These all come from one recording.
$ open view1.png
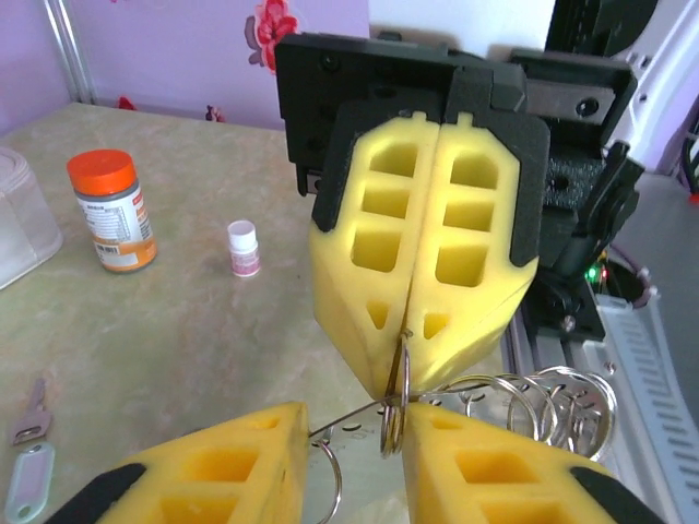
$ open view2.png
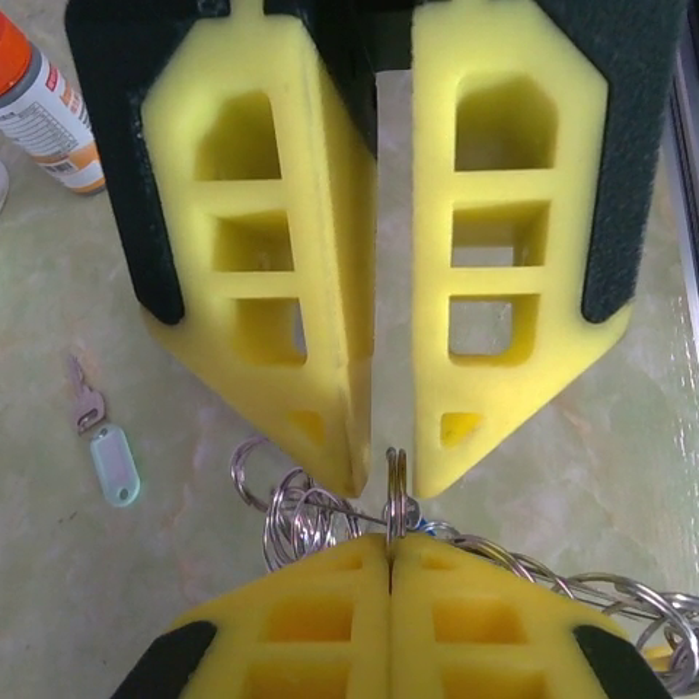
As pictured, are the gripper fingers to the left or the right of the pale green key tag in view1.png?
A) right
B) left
A
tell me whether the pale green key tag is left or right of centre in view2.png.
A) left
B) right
A
